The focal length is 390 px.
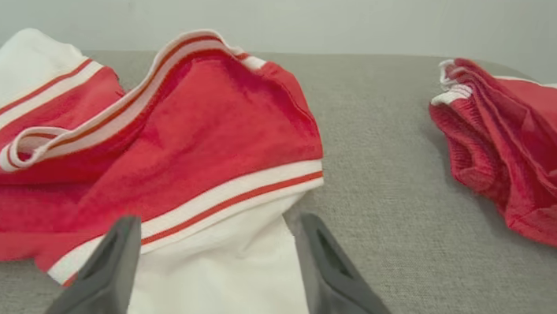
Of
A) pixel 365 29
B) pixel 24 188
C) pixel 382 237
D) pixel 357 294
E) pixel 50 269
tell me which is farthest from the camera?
pixel 365 29

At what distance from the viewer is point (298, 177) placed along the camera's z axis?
0.214m

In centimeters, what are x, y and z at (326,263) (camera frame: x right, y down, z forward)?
(1.1, 2.5, 9.1)

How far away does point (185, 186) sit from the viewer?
195mm

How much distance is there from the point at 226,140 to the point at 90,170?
0.246 feet

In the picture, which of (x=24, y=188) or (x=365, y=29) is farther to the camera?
(x=365, y=29)

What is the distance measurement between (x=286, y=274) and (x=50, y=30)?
58.5 cm

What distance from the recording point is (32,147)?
0.174 m

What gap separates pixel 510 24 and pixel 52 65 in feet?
2.193

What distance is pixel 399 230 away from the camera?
0.235m

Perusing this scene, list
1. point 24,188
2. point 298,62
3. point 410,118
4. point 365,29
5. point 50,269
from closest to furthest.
point 50,269 < point 24,188 < point 410,118 < point 298,62 < point 365,29

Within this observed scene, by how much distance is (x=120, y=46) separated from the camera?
0.609 meters

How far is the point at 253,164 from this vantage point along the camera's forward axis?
20.2cm

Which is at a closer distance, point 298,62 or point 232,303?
point 232,303

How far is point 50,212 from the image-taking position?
0.624 feet

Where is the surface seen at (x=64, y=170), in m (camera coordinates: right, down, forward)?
(-0.112, 0.006, 0.191)

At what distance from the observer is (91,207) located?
0.601 feet

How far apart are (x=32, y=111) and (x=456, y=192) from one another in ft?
0.914

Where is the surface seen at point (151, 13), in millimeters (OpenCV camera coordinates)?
(-191, -215, 591)

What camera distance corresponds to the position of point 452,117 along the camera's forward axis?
293mm

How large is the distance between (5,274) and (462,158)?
0.950 ft

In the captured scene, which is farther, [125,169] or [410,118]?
[410,118]

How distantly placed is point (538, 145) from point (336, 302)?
205mm
